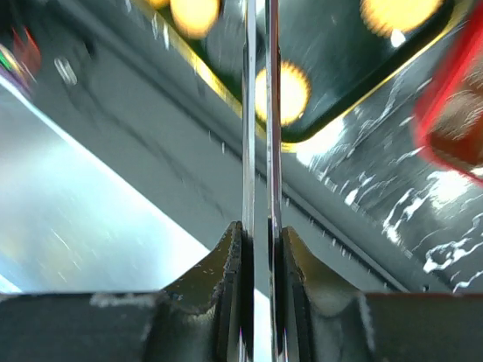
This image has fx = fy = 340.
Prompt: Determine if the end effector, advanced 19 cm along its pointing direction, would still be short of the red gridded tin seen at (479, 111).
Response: no

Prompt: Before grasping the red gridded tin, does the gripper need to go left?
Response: no

